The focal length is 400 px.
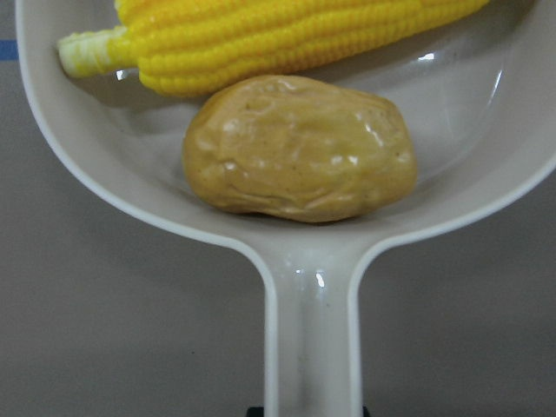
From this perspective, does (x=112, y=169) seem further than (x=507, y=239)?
No

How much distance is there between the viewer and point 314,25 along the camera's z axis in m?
0.16

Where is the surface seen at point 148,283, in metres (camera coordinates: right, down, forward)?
(-0.067, 0.037, 0.208)

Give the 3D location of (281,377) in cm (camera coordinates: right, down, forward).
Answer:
(0.1, 5.4, 13.0)

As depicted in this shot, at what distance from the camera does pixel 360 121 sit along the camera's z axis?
151 mm

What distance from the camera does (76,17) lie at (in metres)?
0.18

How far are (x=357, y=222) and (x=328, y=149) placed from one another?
35 mm

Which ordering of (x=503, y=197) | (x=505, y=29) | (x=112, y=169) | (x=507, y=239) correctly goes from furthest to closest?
(x=507, y=239)
(x=505, y=29)
(x=112, y=169)
(x=503, y=197)

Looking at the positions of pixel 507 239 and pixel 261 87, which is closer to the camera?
pixel 261 87

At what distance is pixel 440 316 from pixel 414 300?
0.054 feet

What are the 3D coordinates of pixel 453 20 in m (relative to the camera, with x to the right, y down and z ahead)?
(0.077, -0.084, 0.178)

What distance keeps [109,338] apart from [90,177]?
0.346 feet

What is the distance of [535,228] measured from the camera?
8.33 inches

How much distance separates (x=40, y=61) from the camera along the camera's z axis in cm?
15.8

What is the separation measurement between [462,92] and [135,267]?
185 mm

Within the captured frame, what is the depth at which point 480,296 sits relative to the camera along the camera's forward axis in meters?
0.21

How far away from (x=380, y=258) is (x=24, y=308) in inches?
7.37

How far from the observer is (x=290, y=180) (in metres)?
0.15

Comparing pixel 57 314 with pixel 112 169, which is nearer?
pixel 112 169

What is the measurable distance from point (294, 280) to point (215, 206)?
0.154 ft

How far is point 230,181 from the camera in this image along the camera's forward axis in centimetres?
15.4

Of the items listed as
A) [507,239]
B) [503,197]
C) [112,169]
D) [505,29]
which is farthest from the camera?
[507,239]

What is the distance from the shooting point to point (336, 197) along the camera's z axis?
15.2cm
